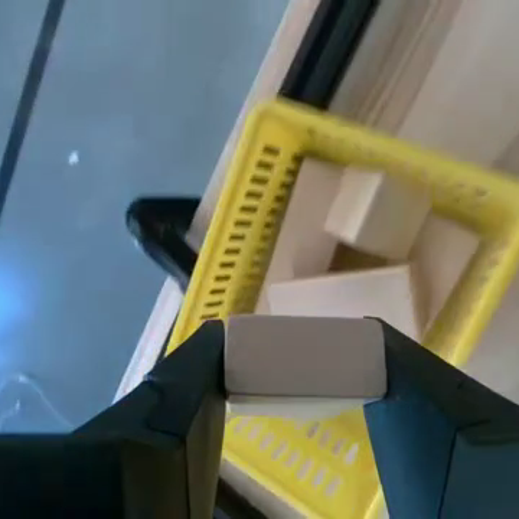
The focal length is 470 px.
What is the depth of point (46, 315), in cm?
158.6
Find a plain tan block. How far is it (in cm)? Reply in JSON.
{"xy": [381, 206], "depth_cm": 19.2}
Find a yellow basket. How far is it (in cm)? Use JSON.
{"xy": [307, 460], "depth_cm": 21.8}
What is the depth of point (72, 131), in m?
1.458
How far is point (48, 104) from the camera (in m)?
1.505
